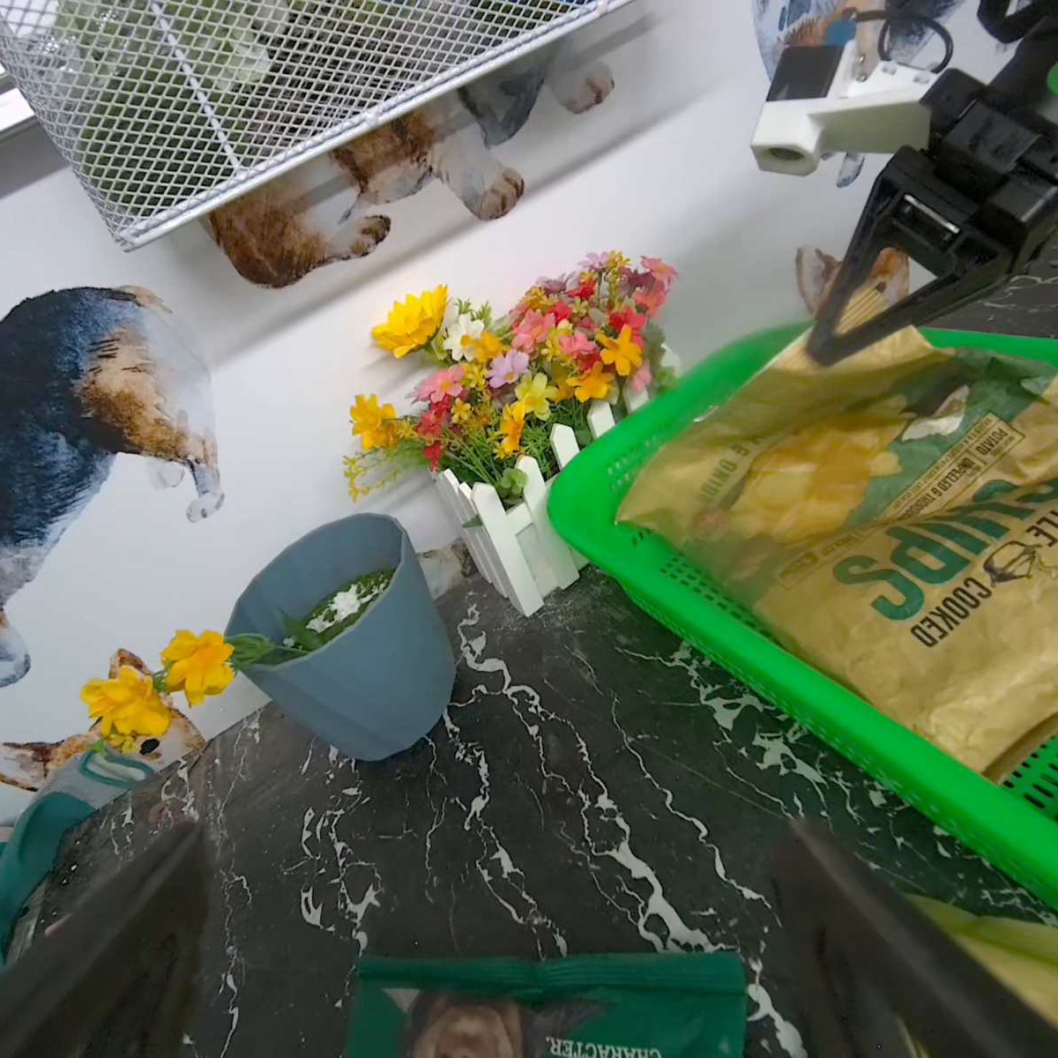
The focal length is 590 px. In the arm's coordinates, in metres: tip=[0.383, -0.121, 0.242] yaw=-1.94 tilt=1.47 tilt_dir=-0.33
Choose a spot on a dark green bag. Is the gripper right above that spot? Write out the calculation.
Dark green bag: at (550, 1004)
Where the gripper would land: below the image
Error right in the image: about -0.057 m
Error up in the image: about 0.057 m
Image right, in the arm's axes = (cos(yaw), sin(yaw)) = (cos(-1.94), sin(-1.94)) = (-0.361, -0.933)
Image up, in the arm's axes = (-sin(yaw), cos(yaw)) = (0.933, -0.361)
Move = error right * image right + error up * image up = -0.057 * (-0.361, -0.933) + 0.057 * (0.933, -0.361) = (0.074, 0.033) m
Target = tip + move = (0.383, -0.121) + (0.074, 0.033) = (0.457, -0.088) m
Length of the move = sqrt(0.074^2 + 0.033^2) = 0.081 m
Lined up (within 0.02 m)? 0.081 >= 0.02, so no
